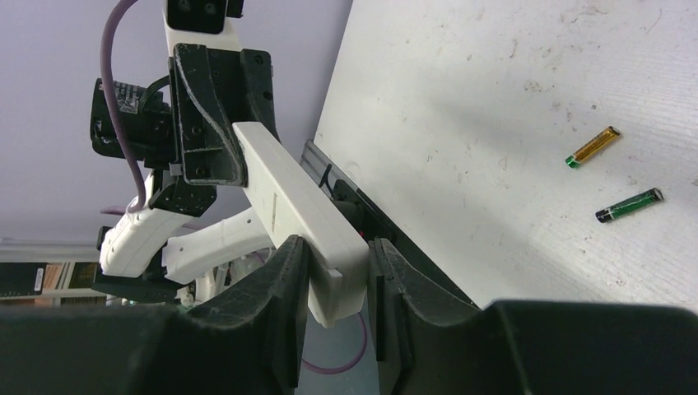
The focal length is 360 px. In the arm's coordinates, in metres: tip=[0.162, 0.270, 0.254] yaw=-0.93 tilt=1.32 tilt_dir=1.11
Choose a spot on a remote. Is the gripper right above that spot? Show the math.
Remote: at (288, 193)
Going straight down, the gripper lands at: (624, 248)
Offset right in the picture ≈ -0.018 m
Offset up in the picture ≈ 0.021 m
Picture right, in the arm's axes = (cos(yaw), sin(yaw)) = (cos(-0.93), sin(-0.93)) = (0.598, -0.802)
Picture up, in the arm's axes = (-sin(yaw), cos(yaw)) = (0.802, 0.598)
Move = offset right × picture right + offset up × picture up = -0.018 × (0.598, -0.802) + 0.021 × (0.802, 0.598) = (0.006, 0.027) m
New position = tip + move = (0.162, 0.270) + (0.006, 0.027) = (0.168, 0.297) m
Distance to move = √(0.006² + 0.027²) = 0.028 m
Lined up (within 0.02 m)? 0.028 ≥ 0.02, so no
